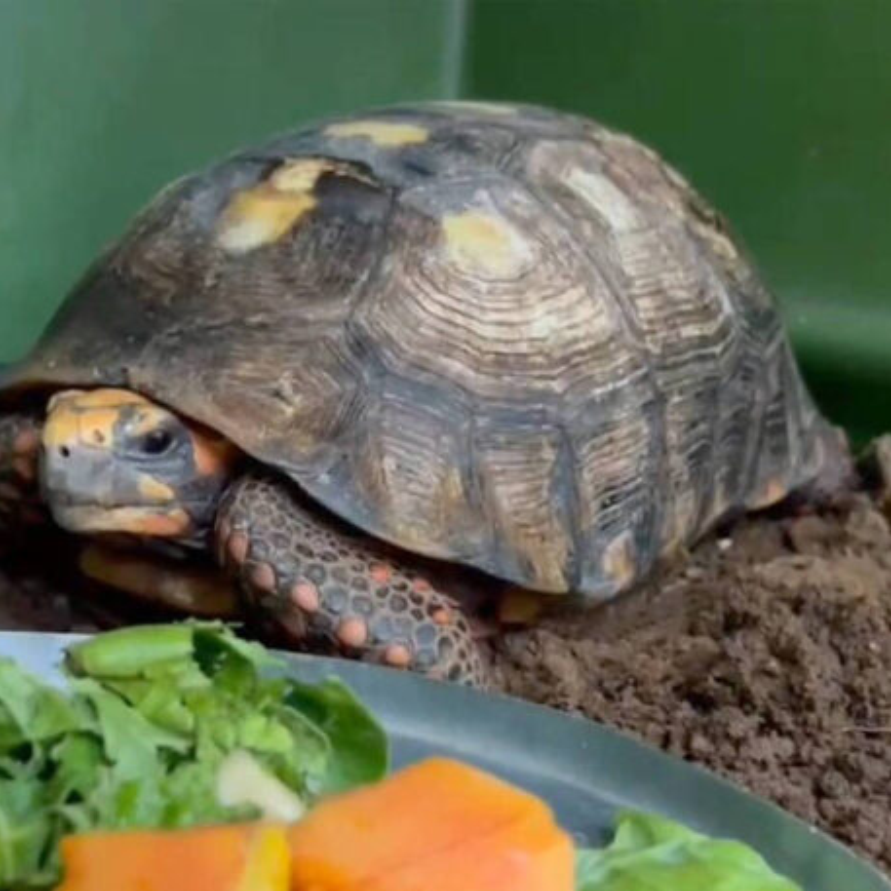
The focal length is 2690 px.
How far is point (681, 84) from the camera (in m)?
1.097
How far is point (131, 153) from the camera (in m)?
1.071
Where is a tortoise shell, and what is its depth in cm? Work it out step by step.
Location: (459, 338)
Opposite edges: (96, 268), (827, 426)
Size in pixels = √((827 - 96)² + (426 - 268)²) = 748 px
Physical size ≈ 22.7 cm
Distance from the camera = focal length · physical size / size in pixels = 2690 · 22.7 / 748 = 81.6 cm
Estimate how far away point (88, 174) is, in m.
1.060
